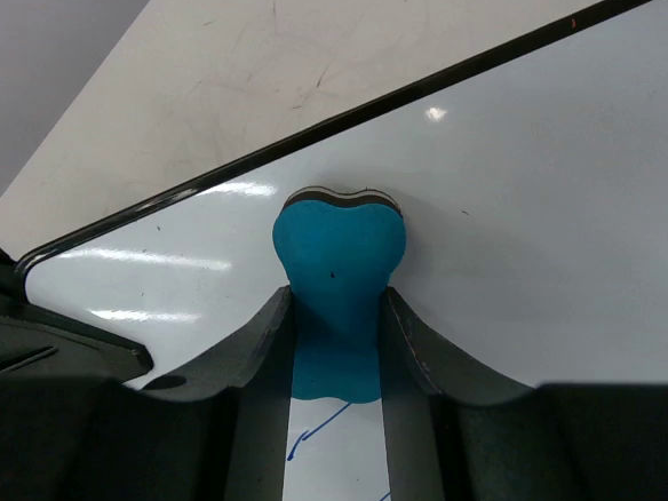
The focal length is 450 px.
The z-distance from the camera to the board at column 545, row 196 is 6.2 in.
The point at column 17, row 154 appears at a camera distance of 19.4 in.
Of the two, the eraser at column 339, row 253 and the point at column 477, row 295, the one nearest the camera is the eraser at column 339, row 253.
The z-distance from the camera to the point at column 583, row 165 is 6.0 in.
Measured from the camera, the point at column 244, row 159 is 6.6 in away.
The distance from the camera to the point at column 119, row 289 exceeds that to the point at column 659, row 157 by 1.7 in.
